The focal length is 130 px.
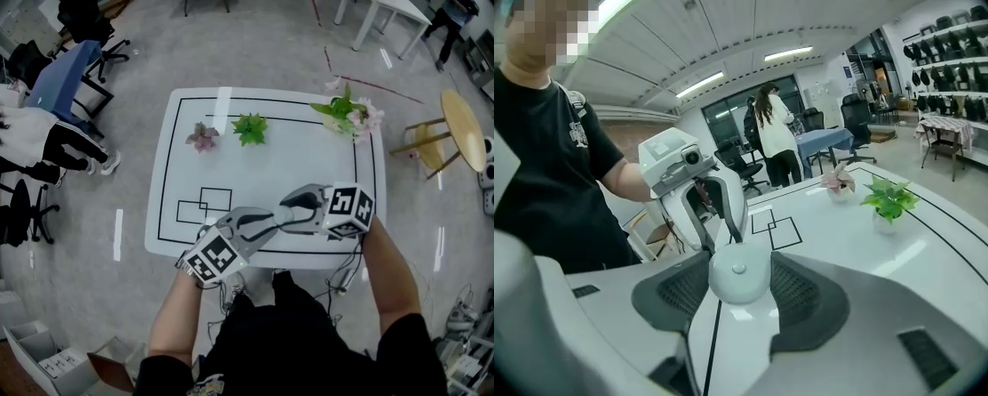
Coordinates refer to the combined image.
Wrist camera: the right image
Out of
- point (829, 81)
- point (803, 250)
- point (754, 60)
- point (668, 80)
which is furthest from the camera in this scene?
point (829, 81)

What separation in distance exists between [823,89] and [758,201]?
506.9 cm

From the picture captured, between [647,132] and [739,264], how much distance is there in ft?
13.812

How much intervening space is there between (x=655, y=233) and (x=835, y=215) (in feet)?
6.110

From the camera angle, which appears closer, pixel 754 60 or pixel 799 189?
pixel 799 189

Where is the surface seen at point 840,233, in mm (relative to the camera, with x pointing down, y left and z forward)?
(77, -208, 244)

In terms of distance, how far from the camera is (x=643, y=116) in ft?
8.029

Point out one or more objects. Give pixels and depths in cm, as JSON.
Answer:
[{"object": "round white tape measure", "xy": [740, 273], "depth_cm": 10.7}]

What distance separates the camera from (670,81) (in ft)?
6.817

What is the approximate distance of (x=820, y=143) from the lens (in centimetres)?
130.7

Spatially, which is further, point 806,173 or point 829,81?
point 829,81

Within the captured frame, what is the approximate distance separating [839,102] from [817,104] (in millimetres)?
821

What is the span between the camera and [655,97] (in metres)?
2.267

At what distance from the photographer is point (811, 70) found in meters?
3.040

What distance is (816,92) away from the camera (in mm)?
3189

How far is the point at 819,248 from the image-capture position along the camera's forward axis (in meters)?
0.239

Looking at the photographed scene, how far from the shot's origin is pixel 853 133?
1.550 m

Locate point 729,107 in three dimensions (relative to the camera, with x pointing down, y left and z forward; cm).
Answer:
(-317.6, 40.0, 414.2)
